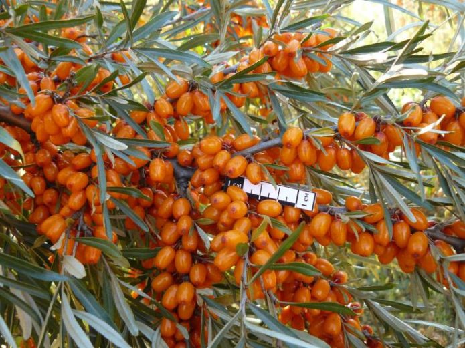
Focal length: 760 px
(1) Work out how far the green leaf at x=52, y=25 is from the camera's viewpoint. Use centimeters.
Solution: approx. 37.9 centimeters
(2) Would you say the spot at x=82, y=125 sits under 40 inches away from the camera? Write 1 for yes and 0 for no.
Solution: 1
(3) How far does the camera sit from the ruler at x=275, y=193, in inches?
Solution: approx. 16.5 inches
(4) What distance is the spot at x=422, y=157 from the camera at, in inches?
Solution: approx. 16.3 inches
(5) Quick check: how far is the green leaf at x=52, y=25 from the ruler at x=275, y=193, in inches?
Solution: approx. 5.8 inches
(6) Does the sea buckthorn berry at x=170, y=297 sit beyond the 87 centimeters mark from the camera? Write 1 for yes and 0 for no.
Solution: 0
